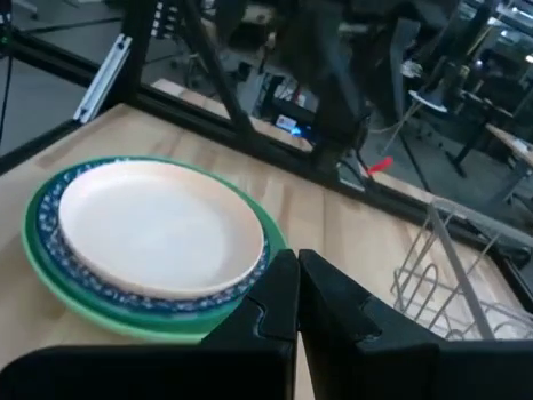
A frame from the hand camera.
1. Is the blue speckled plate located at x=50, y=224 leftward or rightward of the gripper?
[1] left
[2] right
[1] left
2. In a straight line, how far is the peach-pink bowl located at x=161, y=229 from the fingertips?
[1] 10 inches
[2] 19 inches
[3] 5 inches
[1] 10 inches
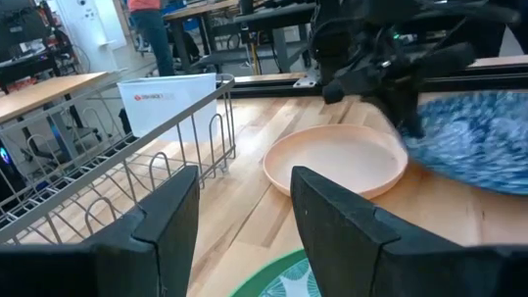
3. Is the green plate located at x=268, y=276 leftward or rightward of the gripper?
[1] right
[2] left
[1] right
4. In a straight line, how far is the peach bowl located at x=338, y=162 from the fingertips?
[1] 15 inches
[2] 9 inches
[1] 15 inches
